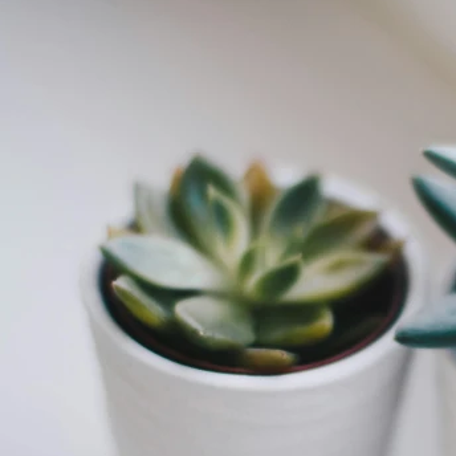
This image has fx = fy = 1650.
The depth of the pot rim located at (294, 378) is 31.3 centimeters.
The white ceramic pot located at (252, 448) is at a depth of 32.0 centimeters.
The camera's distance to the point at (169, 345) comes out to 32.2 centimeters.
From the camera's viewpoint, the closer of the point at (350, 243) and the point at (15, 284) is the point at (350, 243).
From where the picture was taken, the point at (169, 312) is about 32.1 centimeters away.
